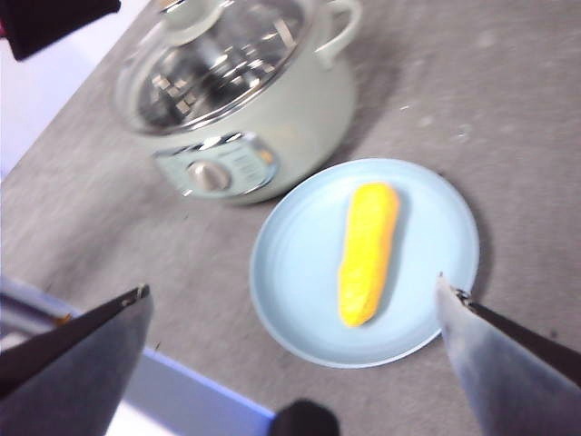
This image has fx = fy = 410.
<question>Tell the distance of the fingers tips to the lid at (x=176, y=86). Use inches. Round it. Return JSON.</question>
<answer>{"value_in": 17}</answer>
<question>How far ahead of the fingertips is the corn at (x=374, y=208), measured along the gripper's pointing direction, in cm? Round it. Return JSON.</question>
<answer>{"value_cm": 21}</answer>
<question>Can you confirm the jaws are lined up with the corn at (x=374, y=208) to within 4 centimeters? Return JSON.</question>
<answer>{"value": false}</answer>
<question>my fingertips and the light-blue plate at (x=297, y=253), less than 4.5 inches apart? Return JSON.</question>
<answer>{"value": false}</answer>
